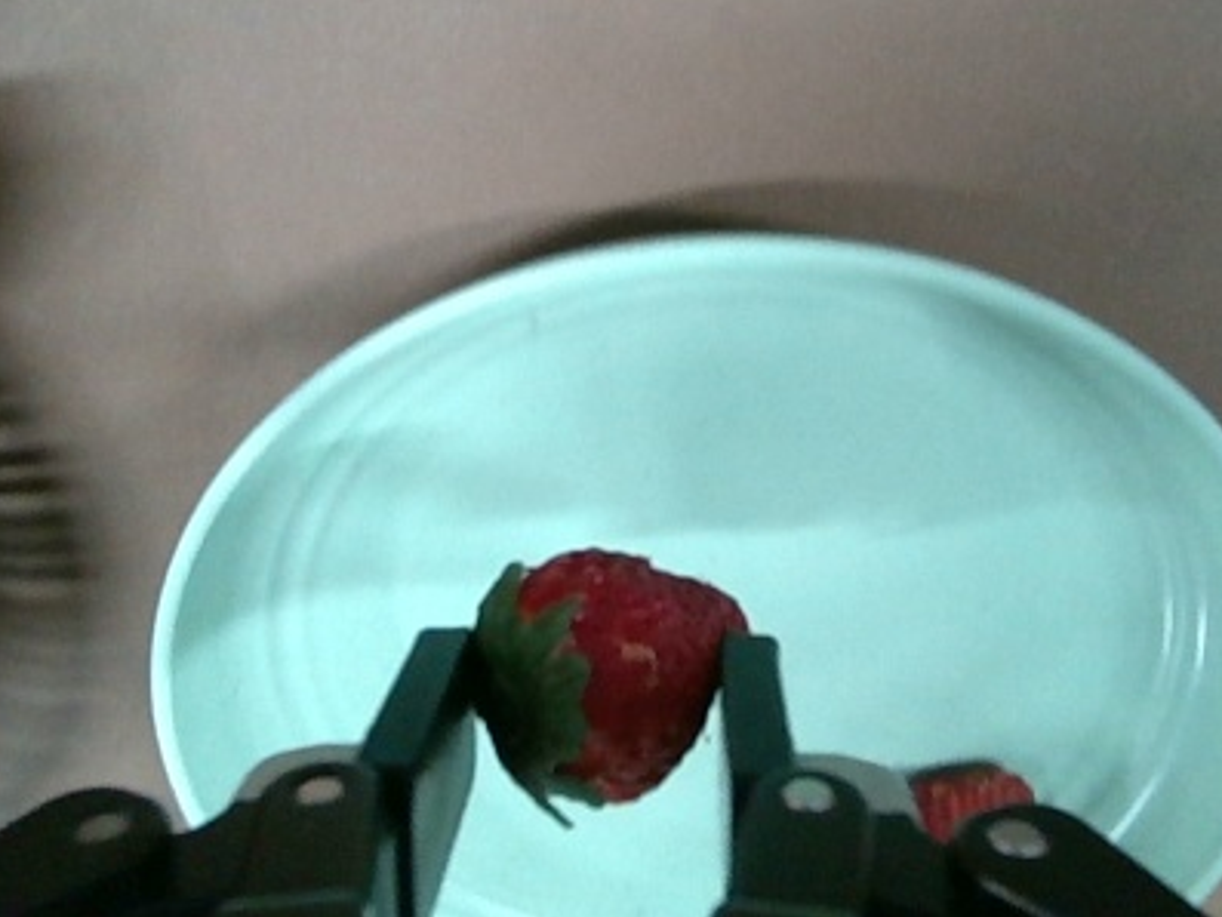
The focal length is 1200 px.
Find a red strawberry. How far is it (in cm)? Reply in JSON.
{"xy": [601, 647], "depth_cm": 13.9}
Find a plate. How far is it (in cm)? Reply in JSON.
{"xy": [1011, 555], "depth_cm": 21.4}
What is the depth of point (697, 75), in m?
0.181
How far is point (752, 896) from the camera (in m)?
0.096
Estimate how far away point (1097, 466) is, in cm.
20.2
